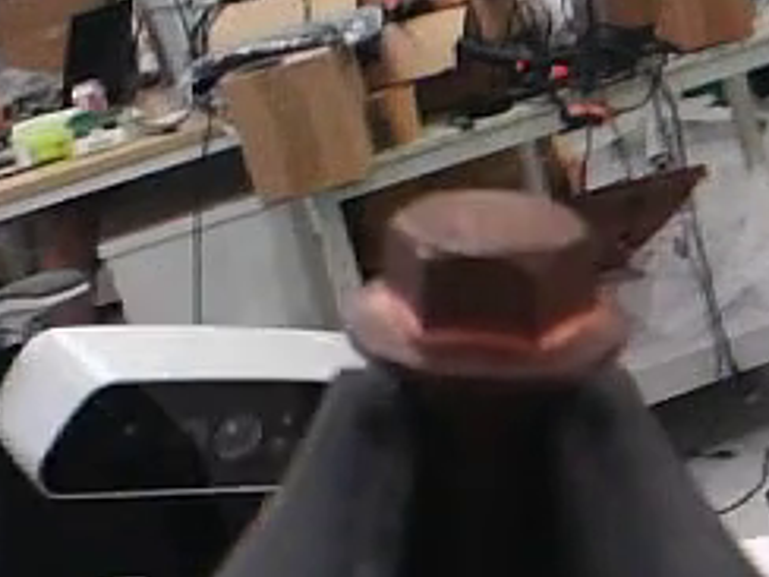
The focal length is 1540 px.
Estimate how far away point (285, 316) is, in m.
2.609
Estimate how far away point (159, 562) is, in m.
0.239
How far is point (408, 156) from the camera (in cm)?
231.3
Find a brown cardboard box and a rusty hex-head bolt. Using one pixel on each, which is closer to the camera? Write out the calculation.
Brown cardboard box: at (300, 105), depth ≈ 222.9 cm
Rusty hex-head bolt: at (490, 275), depth ≈ 9.9 cm
Comparison: 9.9 < 222.9
Closer: rusty hex-head bolt
